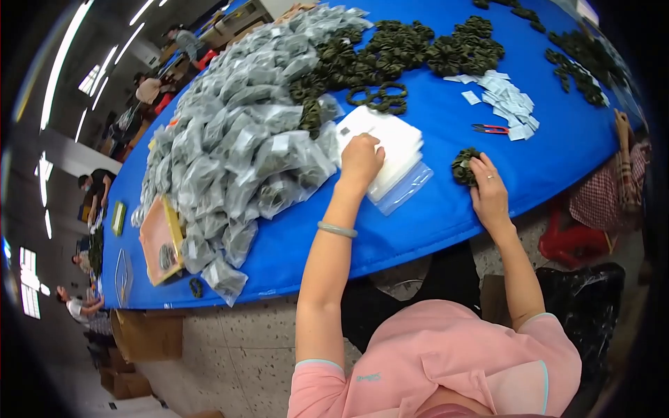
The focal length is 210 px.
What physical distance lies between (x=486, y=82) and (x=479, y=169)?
0.33 m

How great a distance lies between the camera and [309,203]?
18.53 inches

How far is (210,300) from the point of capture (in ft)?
1.74

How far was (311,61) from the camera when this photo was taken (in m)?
0.47

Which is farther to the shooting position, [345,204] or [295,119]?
[295,119]

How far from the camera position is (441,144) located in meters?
0.41

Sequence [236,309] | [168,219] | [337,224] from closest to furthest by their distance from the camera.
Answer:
[337,224], [168,219], [236,309]

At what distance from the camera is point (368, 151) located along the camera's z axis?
0.36m

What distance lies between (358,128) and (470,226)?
337 millimetres

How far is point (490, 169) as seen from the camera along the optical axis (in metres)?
0.32

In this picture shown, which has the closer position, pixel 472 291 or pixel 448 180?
pixel 448 180

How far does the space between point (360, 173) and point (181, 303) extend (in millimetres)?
751

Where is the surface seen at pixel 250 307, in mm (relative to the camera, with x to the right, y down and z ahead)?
(-599, 694, 1365)

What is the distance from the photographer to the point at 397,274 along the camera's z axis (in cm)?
107.0

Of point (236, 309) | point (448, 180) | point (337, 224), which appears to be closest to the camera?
point (337, 224)

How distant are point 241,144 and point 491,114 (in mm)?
600

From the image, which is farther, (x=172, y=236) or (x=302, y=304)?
(x=172, y=236)

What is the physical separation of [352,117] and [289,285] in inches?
17.05

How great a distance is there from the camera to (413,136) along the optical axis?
433 mm

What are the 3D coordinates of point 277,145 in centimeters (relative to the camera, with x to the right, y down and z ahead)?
(-11.2, -13.6, 41.1)

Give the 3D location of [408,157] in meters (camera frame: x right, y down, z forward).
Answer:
(0.160, -0.115, 0.422)

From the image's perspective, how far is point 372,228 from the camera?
41.9 cm

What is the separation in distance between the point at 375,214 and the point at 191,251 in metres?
0.48
